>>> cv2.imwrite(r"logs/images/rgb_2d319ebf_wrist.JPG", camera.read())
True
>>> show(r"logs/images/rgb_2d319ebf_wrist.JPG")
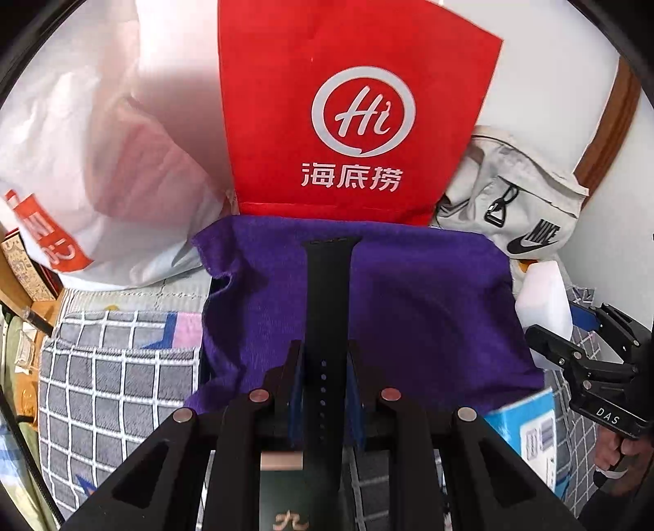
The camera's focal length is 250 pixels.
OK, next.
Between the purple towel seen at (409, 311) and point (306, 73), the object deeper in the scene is the purple towel seen at (409, 311).
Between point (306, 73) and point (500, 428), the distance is 0.312 metres.
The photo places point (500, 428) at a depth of 0.143 metres.
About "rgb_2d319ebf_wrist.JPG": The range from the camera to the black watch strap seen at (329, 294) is 0.116 metres.
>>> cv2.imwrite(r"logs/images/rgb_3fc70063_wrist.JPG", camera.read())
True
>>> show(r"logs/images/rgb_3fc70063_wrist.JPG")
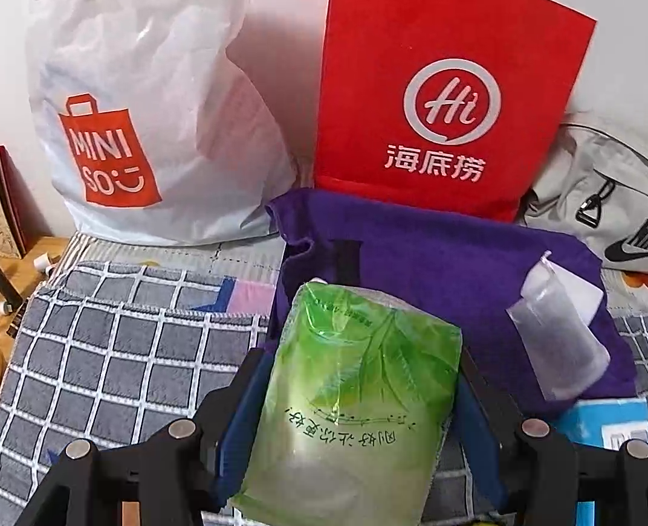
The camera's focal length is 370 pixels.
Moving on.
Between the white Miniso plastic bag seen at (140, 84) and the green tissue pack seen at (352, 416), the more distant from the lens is the white Miniso plastic bag.
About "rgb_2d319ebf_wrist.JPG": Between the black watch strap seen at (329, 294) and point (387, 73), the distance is 0.169 metres.
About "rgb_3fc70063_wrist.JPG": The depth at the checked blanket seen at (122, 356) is 0.275 metres.
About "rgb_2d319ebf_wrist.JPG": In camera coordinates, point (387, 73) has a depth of 0.133 metres.
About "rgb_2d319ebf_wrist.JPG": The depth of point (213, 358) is 0.175 metres.
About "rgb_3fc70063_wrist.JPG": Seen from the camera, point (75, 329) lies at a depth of 0.278 metres.
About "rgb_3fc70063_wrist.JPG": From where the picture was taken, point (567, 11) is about 0.201 metres away.
